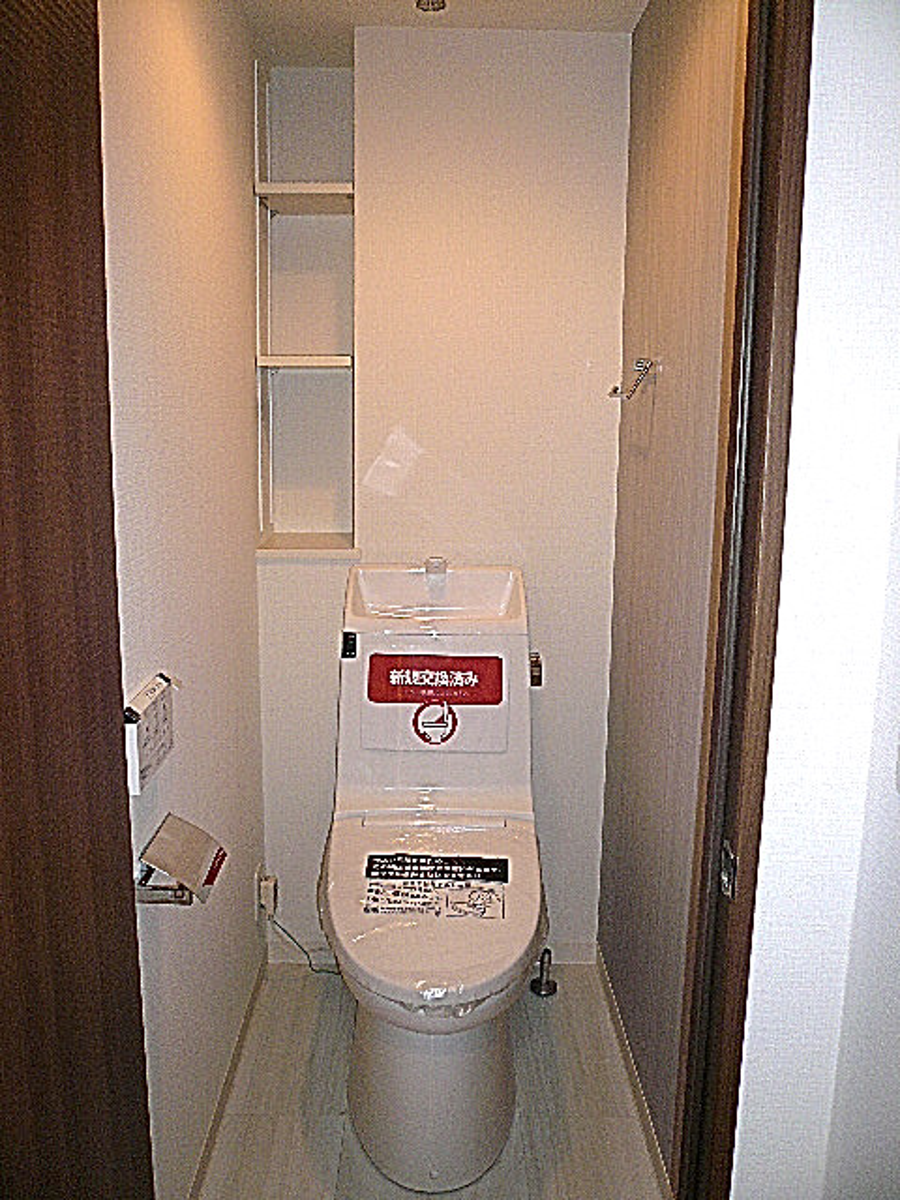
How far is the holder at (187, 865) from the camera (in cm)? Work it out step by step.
Edges: (186, 819), (138, 904)
True size ≈ 13.6 cm
Size in pixels = √((186 − 138)² + (904 − 819)²) = 98 px
Focal length ≈ 970 px
Distance = focal length × true size ÷ size in pixels = 970 × 13.6 ÷ 98 = 134.6 cm
